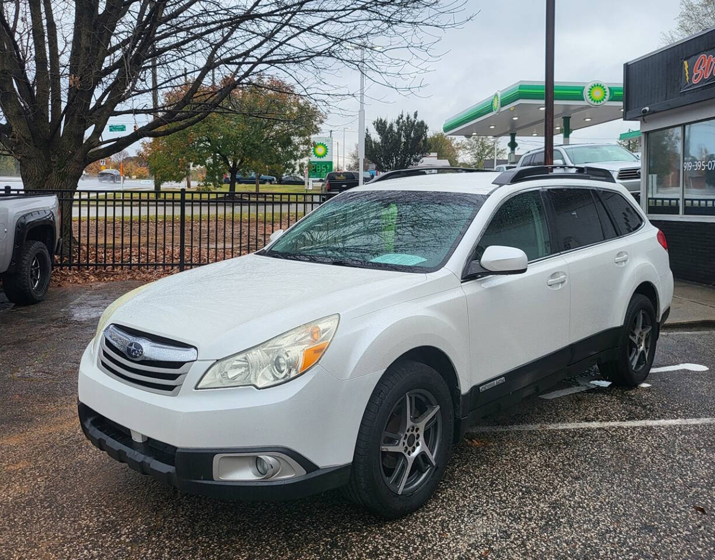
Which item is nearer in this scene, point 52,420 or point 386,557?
point 386,557

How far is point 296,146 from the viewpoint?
112 ft

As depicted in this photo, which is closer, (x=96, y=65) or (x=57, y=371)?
(x=57, y=371)

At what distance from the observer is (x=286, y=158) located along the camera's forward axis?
111 ft

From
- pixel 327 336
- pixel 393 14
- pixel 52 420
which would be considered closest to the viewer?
pixel 327 336

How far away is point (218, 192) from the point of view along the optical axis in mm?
10992

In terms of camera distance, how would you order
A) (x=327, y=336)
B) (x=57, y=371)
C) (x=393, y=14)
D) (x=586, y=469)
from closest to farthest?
1. (x=327, y=336)
2. (x=586, y=469)
3. (x=57, y=371)
4. (x=393, y=14)

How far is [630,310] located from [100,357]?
3.80m

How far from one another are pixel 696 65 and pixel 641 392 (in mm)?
7228

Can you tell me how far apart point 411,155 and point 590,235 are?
56.8 m

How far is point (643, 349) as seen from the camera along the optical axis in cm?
520

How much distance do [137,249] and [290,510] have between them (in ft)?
36.4

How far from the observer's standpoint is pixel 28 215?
26.5 ft

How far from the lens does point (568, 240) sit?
174 inches

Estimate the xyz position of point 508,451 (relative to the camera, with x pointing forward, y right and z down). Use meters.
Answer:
(3.97, 0.95, 1.08)

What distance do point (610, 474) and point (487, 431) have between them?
0.89 m

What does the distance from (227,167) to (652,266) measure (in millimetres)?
29763

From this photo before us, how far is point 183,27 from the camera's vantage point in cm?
1089

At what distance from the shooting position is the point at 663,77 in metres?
11.0

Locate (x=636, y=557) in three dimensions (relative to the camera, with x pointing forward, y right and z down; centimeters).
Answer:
(282, 124, 124)

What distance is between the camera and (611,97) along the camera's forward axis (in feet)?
75.8

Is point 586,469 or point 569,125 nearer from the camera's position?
point 586,469

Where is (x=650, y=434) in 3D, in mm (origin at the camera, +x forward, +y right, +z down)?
(4254, 1969, 1041)
